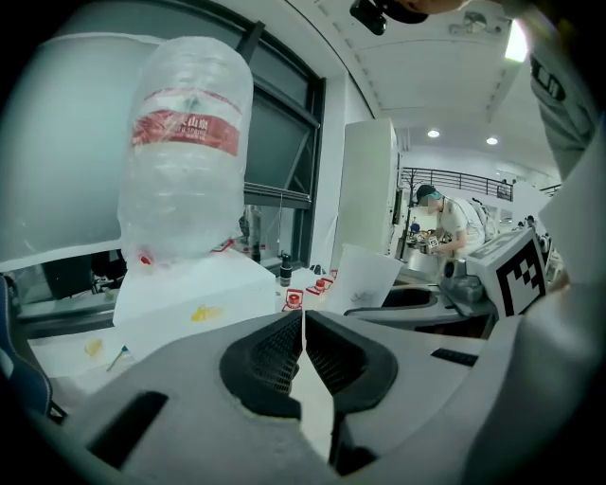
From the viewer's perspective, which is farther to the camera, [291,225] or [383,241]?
[291,225]

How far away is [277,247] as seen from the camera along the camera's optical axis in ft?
5.56

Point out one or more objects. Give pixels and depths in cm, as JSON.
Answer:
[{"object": "dispenser", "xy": [189, 294], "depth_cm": 17.5}, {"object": "cup", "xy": [365, 279], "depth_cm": 12.8}]

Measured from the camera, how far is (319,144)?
4.037 ft

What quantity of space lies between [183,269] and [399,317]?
1.045 ft

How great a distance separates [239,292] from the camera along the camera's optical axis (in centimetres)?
23.1

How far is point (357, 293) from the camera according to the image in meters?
0.13

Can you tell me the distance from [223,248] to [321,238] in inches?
42.53

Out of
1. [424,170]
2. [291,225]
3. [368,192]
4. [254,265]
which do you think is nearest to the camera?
[254,265]

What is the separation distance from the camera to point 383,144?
2.992 feet

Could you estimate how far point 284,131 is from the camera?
108.6cm

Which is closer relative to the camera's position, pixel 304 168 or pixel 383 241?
pixel 383 241

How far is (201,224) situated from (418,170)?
8266 mm

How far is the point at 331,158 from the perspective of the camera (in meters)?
1.19

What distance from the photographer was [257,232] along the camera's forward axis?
1.28m

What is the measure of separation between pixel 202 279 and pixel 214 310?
0.06 m

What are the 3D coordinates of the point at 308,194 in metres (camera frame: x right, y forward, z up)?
(0.053, 1.329, 0.437)

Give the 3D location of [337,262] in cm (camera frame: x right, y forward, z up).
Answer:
(31.8, 127.1, -20.6)
